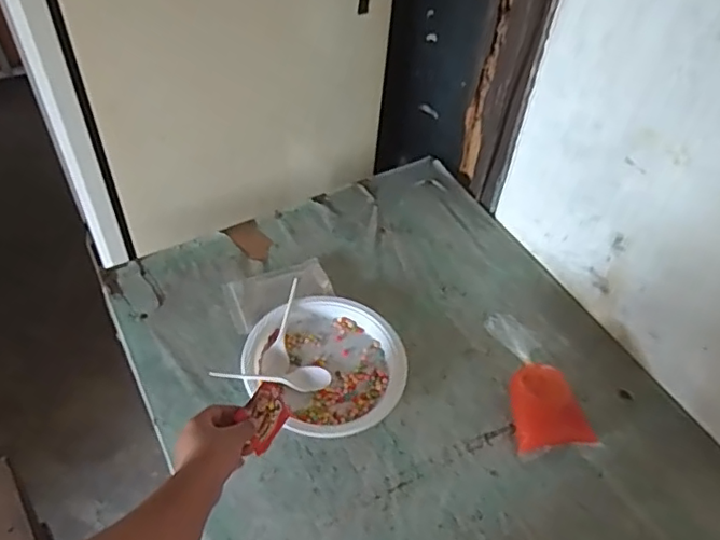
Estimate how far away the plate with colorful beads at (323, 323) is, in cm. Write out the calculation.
Edge pixels: (239, 363), (408, 363)
Real span across the view: about 22.2 cm
Span in pixels = 408 - 239 = 169 px
Focal length: about 630 px
Depth = focal length * real span / span in pixels = 630 * 22.2 / 169 = 82.8 cm
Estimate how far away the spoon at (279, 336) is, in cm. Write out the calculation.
Edge pixels: (293, 279), (282, 377)
Real span across the view: about 13.5 cm
Span in pixels = sqrt((293 - 282)^2 + (377 - 279)^2) = 99 px
Depth = focal length * real span / span in pixels = 630 * 13.5 / 99 = 85.9 cm
